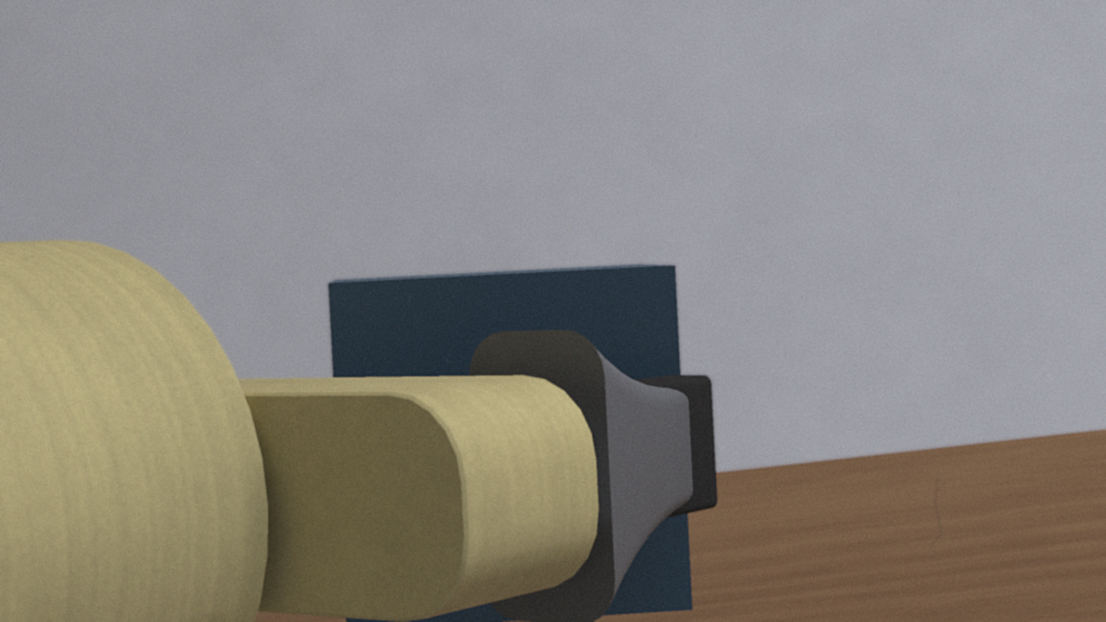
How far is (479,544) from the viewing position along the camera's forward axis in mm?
288

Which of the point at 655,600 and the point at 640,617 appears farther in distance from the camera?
the point at 640,617

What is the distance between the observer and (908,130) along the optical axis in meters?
1.352

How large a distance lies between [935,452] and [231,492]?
0.271m

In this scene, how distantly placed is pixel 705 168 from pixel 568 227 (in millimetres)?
86

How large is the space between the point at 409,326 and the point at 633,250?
95.1 cm

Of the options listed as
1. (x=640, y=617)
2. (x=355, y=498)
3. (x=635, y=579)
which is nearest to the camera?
(x=355, y=498)

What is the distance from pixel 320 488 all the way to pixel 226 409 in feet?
0.050

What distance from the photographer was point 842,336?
1.294 meters

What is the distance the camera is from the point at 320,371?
1.285 meters

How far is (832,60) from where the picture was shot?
54.04 inches

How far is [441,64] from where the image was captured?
1.372 metres

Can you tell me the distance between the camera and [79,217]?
132.7 cm

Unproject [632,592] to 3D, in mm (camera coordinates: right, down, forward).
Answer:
(12, 44, 373)

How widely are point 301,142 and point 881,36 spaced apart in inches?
13.46

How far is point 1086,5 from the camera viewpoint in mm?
1389

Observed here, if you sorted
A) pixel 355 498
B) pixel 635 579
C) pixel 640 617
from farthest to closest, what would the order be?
pixel 640 617 → pixel 635 579 → pixel 355 498

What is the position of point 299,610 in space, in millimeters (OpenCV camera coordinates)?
(-32, 38, 302)

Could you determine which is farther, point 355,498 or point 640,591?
point 640,591

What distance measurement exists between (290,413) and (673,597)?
0.310 feet

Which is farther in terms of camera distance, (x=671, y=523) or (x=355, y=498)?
(x=671, y=523)

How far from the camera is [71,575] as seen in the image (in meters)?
0.274

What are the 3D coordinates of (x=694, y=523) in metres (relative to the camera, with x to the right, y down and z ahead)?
(0.031, 0.047, 0.528)
